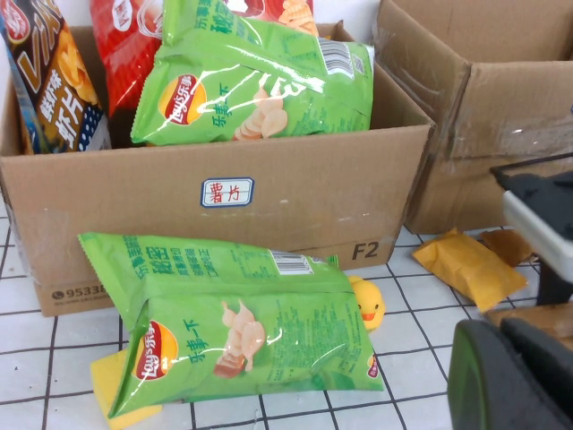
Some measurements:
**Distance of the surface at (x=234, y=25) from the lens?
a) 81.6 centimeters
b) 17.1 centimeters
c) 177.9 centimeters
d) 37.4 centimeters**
d

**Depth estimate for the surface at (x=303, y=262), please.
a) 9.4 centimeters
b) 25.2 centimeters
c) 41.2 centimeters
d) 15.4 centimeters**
c

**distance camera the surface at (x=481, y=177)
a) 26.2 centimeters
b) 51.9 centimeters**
b

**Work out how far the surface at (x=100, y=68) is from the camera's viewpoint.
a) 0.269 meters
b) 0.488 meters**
b

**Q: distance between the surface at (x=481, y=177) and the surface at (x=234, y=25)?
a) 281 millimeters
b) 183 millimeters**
a

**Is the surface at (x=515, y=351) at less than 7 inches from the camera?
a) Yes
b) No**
a

